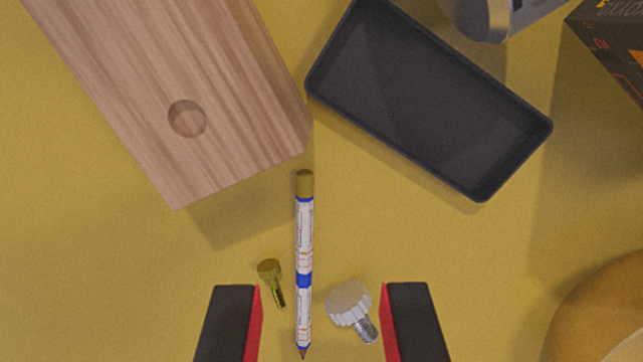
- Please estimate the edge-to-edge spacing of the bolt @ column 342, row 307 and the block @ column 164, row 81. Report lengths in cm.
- around 10 cm
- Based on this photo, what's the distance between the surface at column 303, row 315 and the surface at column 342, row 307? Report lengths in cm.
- around 3 cm
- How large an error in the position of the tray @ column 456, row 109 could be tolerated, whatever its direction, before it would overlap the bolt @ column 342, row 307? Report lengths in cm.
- around 8 cm
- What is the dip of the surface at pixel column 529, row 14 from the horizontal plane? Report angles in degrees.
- around 54 deg
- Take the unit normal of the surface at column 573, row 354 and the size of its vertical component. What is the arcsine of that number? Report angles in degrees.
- around 4 deg
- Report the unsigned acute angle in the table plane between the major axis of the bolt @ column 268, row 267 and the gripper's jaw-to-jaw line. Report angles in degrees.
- around 78 deg
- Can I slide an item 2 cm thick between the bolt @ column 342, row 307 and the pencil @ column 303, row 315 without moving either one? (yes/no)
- no
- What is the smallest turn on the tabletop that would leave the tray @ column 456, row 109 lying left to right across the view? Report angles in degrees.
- around 32 deg
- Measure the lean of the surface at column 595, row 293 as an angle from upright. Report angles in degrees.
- around 7 deg
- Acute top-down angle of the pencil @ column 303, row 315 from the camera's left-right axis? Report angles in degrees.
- around 88 deg
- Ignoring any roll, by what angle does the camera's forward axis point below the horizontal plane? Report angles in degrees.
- around 66 deg
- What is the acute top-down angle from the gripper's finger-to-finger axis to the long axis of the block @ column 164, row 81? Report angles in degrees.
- around 64 deg
